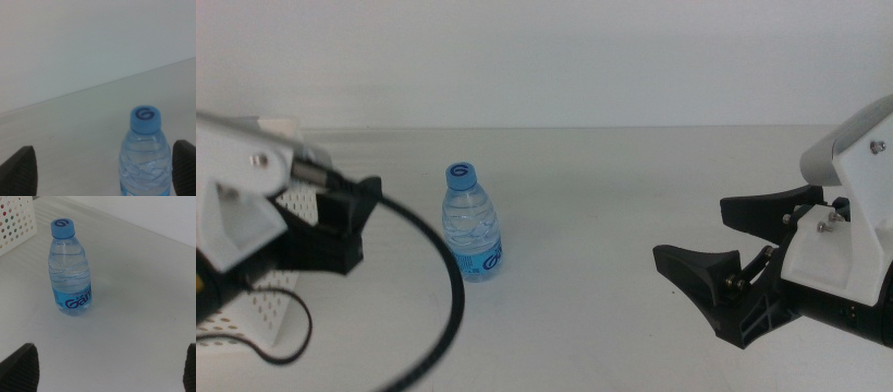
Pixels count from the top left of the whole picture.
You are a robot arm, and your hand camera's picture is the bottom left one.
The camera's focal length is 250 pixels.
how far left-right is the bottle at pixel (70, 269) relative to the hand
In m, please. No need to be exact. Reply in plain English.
Lining my fingers up with the bottle at pixel (70, 269) takes a sideways move of 0.05 meters to the left.
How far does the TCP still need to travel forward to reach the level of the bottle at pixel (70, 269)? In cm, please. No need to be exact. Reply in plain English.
The approach depth from the fingertips to the bottle at pixel (70, 269) is about 24 centimeters.
